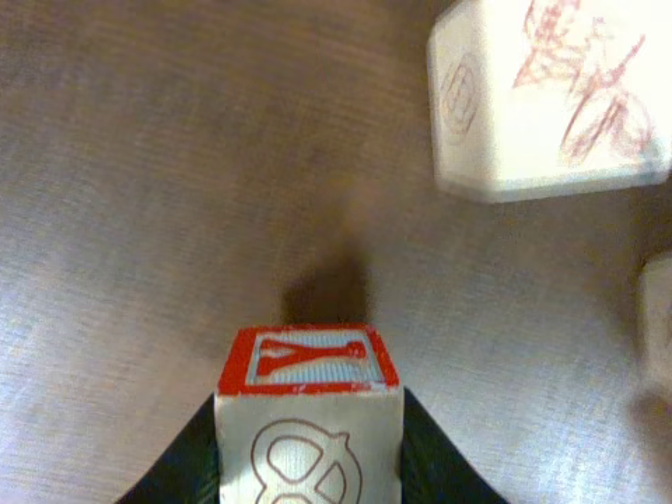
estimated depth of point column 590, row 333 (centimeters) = 11.5
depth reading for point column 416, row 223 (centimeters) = 10.6
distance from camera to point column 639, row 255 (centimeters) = 11.1
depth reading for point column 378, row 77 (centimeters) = 9.8
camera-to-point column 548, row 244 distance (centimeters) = 10.9
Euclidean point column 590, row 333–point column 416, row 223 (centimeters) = 5.3
